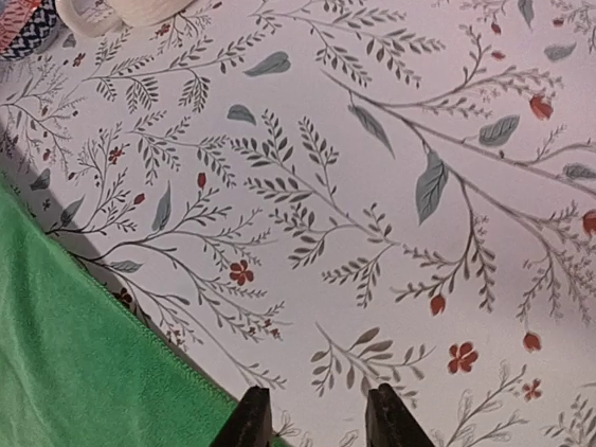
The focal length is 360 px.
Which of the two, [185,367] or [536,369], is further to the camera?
[185,367]

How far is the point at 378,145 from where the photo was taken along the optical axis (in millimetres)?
194

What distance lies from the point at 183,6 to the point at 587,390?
38.7cm

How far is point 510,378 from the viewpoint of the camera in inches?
5.99

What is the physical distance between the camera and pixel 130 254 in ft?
0.73

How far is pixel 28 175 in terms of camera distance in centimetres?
27.5

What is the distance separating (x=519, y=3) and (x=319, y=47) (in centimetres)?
14.8

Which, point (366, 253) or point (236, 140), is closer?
point (366, 253)

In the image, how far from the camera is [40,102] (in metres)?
0.29

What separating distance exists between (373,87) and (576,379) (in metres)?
0.20

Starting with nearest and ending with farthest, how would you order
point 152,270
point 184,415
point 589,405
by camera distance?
point 589,405
point 184,415
point 152,270

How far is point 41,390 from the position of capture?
226 millimetres

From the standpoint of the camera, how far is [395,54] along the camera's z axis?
0.20m

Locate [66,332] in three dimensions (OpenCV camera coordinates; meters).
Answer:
(-0.177, 0.083, 0.228)

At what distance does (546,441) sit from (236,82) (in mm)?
290

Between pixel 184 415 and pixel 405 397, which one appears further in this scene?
pixel 184 415

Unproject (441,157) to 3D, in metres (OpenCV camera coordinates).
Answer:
(0.078, -0.036, 0.183)

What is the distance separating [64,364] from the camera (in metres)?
0.22

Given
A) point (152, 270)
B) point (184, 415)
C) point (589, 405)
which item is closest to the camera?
point (589, 405)

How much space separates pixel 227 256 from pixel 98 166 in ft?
0.45

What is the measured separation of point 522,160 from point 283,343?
16.6 centimetres

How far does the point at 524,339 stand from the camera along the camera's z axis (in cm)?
15.4

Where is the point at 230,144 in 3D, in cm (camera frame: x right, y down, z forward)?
(-4.2, -4.9, 21.8)
